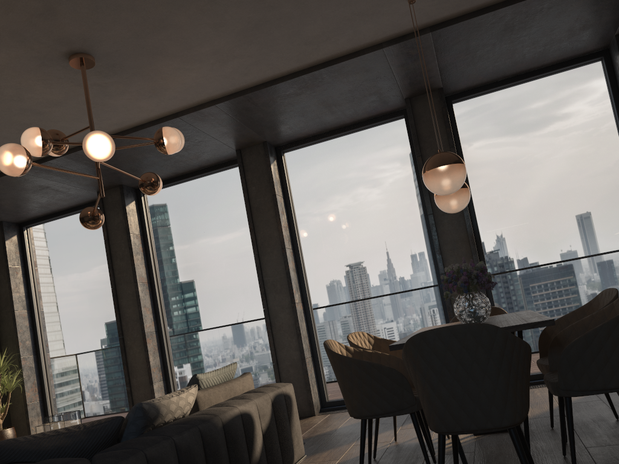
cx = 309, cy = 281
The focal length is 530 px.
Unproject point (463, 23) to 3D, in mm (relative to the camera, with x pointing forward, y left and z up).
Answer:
(4111, -1185, 1981)

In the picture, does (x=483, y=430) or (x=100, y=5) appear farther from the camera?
(x=100, y=5)

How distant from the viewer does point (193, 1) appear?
3340 millimetres

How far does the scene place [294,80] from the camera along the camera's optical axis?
14.9 feet

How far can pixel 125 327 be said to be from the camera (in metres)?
6.40

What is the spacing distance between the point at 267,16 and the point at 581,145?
3.29m

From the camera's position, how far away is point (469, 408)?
2159 millimetres

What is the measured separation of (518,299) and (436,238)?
1013 millimetres

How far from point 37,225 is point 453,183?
6203 millimetres

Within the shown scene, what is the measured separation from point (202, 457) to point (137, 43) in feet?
9.29

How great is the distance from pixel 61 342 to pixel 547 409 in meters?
5.89

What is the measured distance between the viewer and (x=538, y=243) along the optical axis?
522 centimetres

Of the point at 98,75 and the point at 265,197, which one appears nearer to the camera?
the point at 98,75

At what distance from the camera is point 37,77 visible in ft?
12.7

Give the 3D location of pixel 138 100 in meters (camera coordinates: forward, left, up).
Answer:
(4.50, 1.44, 1.52)

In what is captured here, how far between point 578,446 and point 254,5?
3351 millimetres

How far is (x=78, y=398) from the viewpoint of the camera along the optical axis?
692 cm

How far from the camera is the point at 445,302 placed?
5.20m

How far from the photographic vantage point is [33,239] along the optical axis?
284 inches

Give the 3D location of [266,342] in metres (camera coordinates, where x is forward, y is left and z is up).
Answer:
(6.11, 0.49, -0.70)

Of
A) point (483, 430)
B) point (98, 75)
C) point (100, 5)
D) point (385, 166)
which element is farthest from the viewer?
point (385, 166)

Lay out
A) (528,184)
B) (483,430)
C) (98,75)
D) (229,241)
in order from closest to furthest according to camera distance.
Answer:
(483,430)
(98,75)
(528,184)
(229,241)
